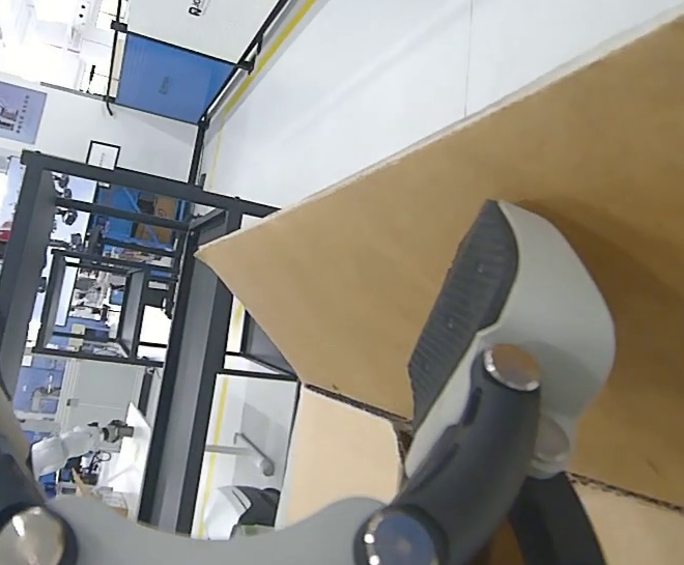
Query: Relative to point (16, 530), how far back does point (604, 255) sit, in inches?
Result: 2.2
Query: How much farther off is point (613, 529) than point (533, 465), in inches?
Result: 3.2
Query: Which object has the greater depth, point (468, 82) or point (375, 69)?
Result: point (375, 69)
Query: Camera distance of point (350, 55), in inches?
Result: 87.5
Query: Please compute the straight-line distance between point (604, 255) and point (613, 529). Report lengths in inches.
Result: 4.0
